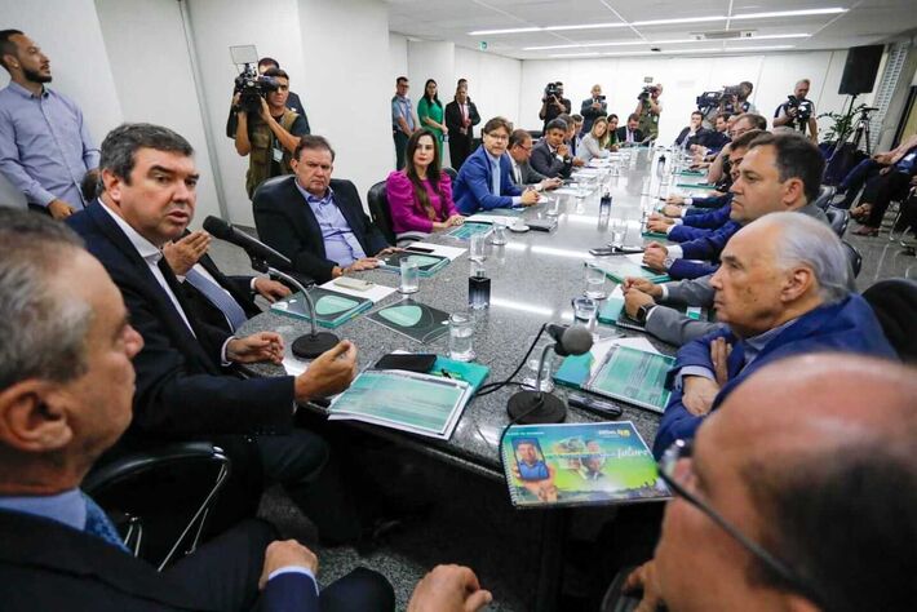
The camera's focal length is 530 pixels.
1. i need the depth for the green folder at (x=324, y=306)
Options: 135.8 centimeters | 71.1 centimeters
135.8 centimeters
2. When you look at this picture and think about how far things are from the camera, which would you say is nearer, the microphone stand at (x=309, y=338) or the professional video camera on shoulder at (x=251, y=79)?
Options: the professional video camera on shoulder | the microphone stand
the microphone stand
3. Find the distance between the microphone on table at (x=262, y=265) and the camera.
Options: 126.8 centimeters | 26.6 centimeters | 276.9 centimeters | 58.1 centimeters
126.8 centimeters
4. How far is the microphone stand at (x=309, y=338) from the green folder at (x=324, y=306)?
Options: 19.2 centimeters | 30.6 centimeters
19.2 centimeters
